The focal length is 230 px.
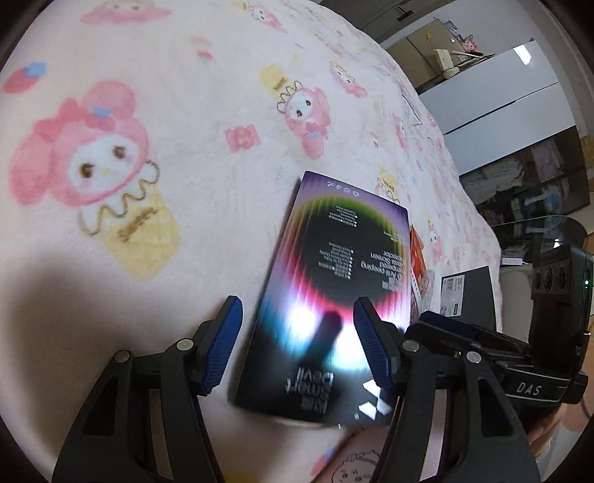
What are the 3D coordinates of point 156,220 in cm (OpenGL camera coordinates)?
(-6.5, 1.1, -9.3)

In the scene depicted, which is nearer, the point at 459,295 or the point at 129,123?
the point at 129,123

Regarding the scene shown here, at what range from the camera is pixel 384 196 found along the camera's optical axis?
25.9cm

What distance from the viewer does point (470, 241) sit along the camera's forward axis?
71.5 centimetres

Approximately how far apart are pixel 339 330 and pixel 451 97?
203.1cm

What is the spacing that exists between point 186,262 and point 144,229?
0.026 meters

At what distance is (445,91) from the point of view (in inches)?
47.55

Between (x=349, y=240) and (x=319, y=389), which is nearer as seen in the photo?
(x=319, y=389)

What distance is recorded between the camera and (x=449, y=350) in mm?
99

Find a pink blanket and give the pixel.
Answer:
[186,55]

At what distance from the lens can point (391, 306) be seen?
0.138 metres

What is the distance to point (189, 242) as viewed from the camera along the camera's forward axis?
10.5 centimetres

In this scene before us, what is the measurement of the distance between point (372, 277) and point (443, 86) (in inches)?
78.54

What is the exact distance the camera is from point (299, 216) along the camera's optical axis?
0.150 m

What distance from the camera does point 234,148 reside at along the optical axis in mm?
135

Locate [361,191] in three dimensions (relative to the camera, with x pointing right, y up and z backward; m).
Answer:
(0.055, 0.042, -0.177)

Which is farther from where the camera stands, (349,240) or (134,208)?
(349,240)

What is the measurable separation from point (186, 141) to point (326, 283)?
116 millimetres
